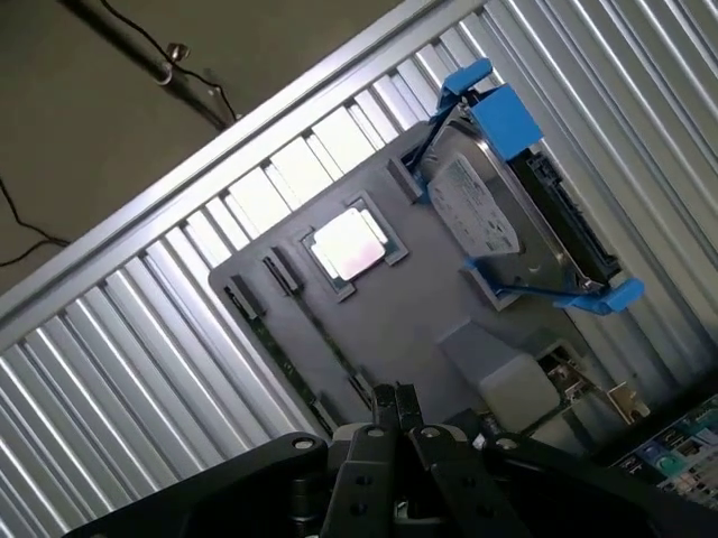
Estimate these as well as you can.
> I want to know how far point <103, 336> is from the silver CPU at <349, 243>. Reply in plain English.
21.0 centimeters
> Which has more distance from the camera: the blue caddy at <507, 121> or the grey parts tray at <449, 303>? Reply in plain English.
The grey parts tray is farther.
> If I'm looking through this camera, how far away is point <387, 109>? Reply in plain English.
Roughly 33.5 centimeters from the viewpoint.
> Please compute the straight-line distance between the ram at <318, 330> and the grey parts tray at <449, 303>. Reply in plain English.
I'd say 10.0 centimeters.
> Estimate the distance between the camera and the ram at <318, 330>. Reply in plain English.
It's about 33.2 centimeters away.
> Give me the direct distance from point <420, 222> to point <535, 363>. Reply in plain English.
Approximately 15.8 centimeters.
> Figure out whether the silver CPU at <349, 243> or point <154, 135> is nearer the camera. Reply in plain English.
The closer one is the silver CPU at <349, 243>.
